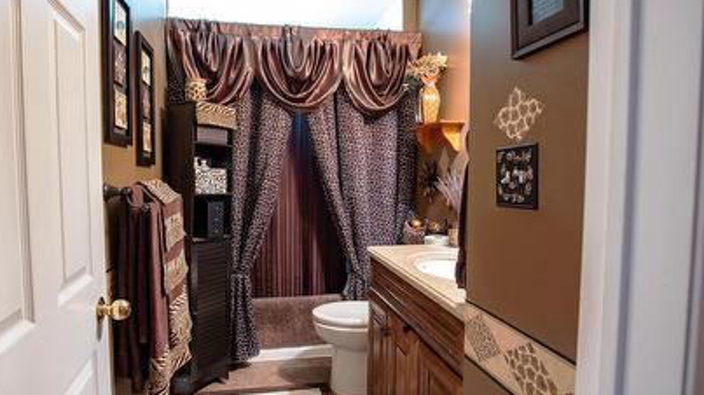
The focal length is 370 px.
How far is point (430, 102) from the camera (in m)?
2.373
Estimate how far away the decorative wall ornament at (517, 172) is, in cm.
72.9
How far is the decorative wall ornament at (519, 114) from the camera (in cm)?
73.8
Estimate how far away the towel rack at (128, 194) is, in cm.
140.1
